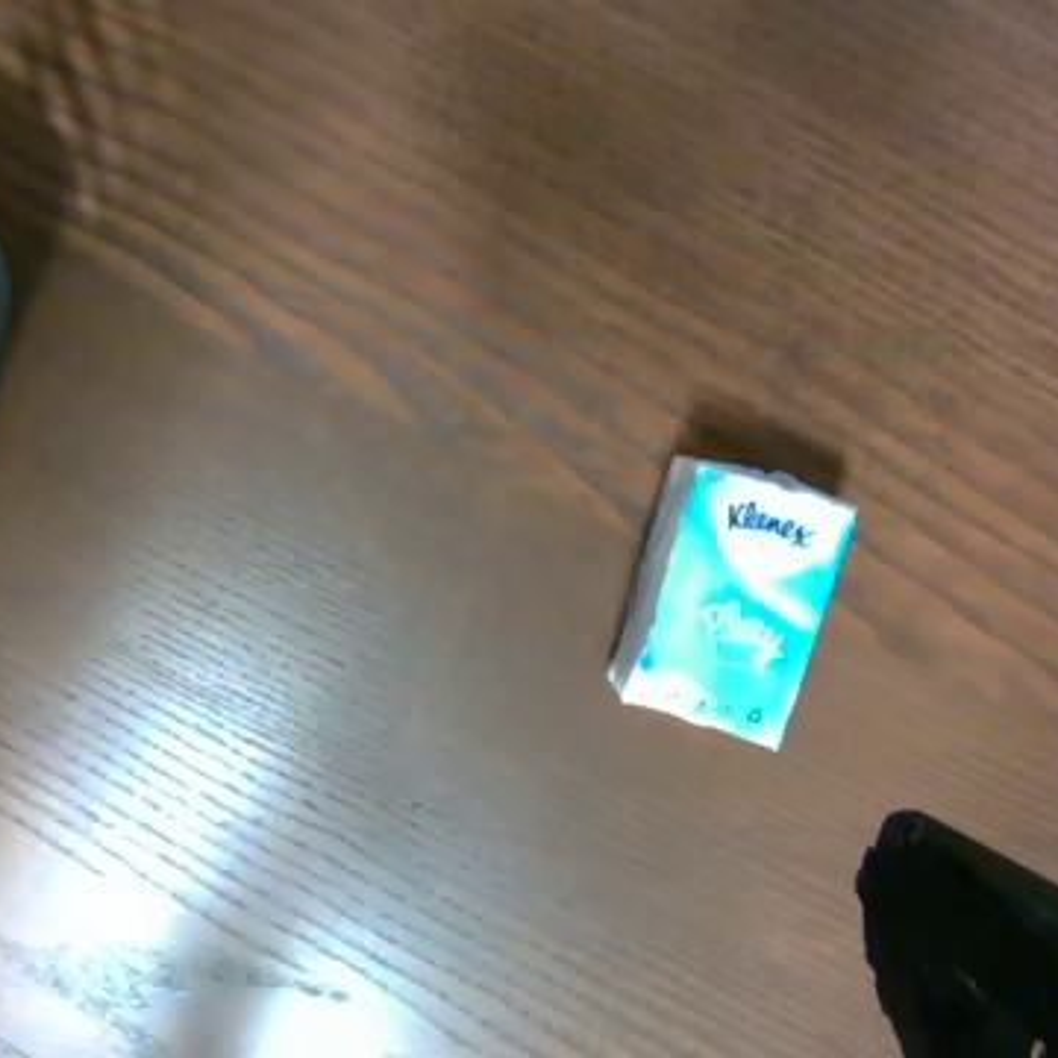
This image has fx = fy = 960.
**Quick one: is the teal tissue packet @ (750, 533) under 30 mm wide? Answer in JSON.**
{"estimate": false}

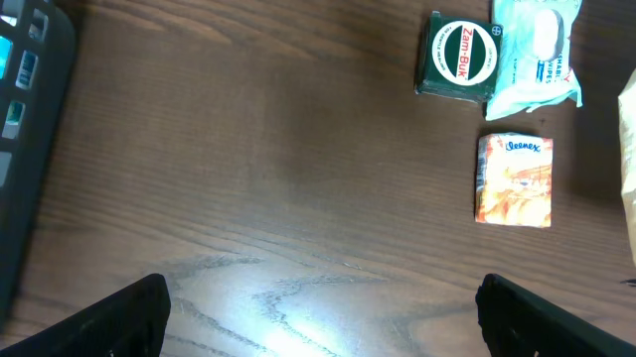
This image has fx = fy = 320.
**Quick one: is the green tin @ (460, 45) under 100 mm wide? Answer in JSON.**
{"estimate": true}

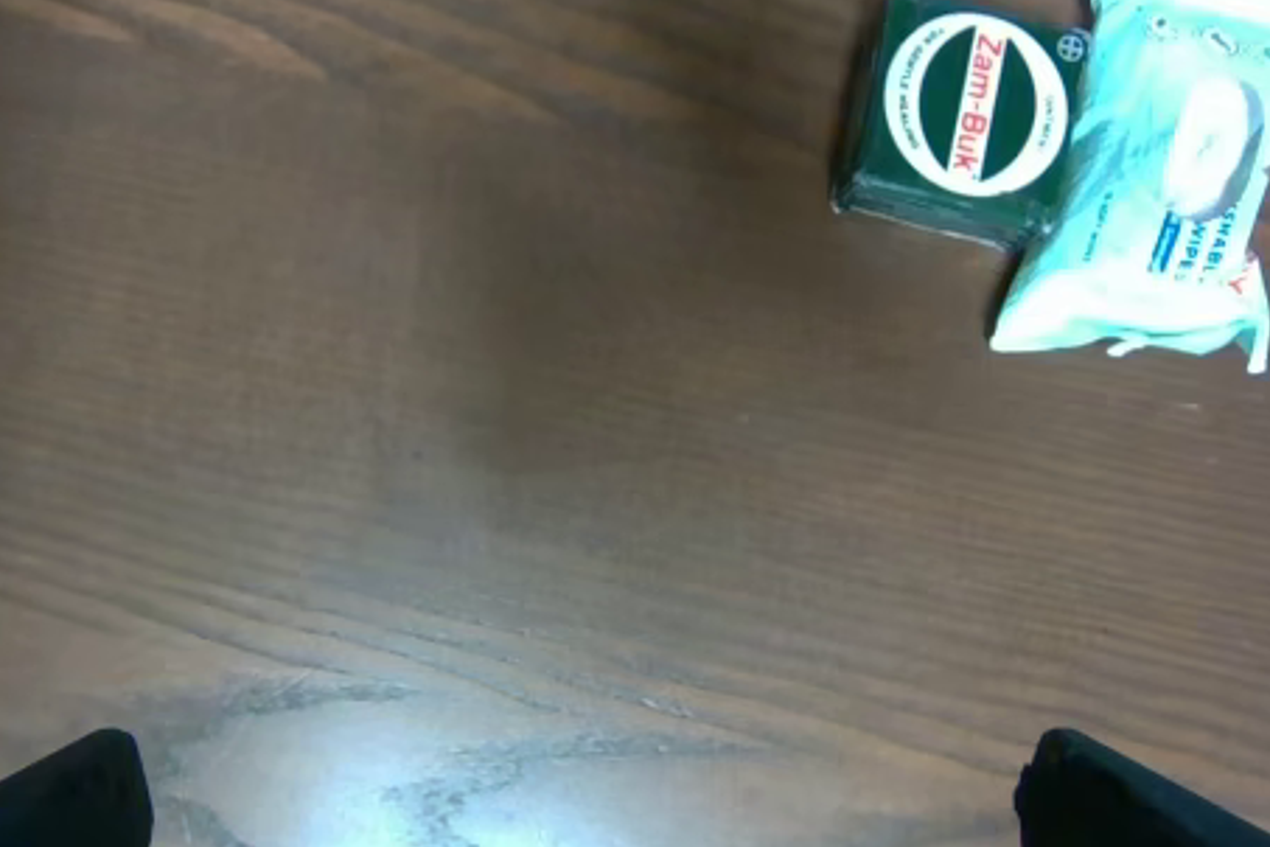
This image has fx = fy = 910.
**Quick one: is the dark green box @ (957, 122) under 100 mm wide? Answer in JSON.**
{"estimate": true}

